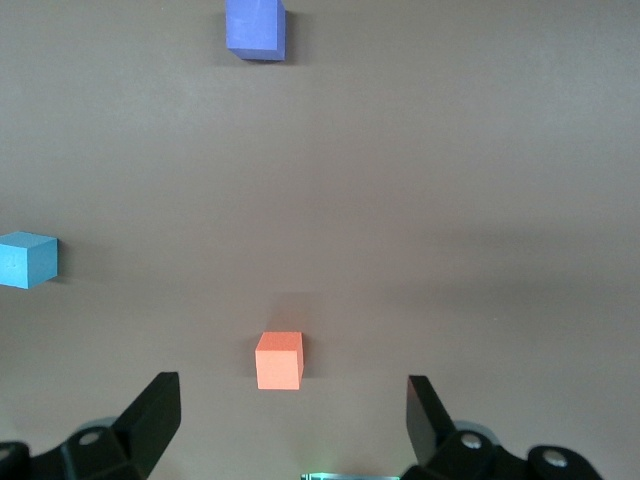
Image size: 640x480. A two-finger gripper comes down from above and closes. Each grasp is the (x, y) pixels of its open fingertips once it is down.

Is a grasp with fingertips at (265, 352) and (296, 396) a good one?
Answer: No

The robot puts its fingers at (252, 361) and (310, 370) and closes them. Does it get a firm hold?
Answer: Yes

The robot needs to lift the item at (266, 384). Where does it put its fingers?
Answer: [[252, 349], [308, 362]]

